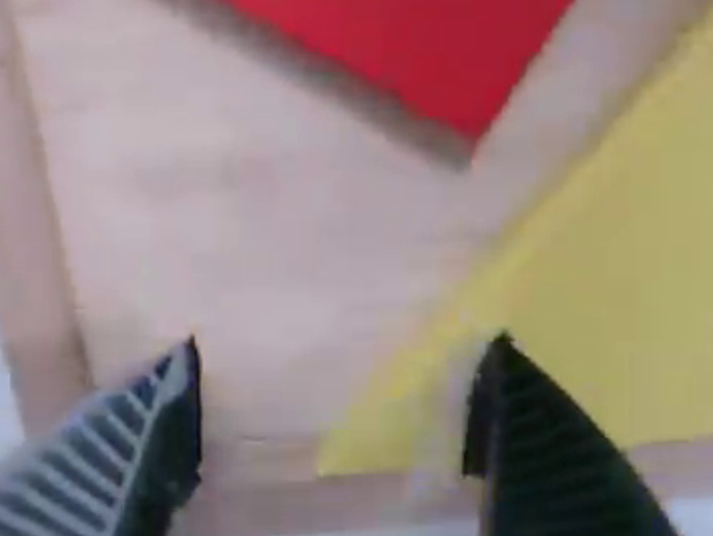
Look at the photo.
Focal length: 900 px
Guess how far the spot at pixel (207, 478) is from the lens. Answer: Close to 14.4 cm.
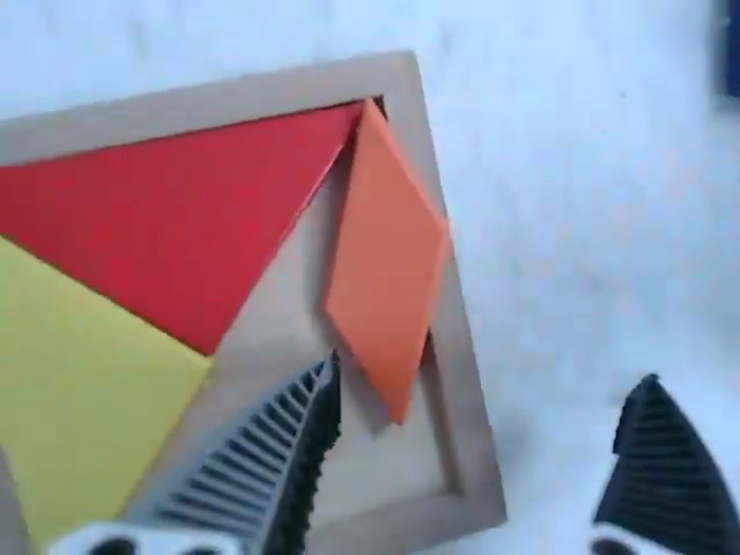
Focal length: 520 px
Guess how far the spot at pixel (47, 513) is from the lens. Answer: Close to 12.6 cm.
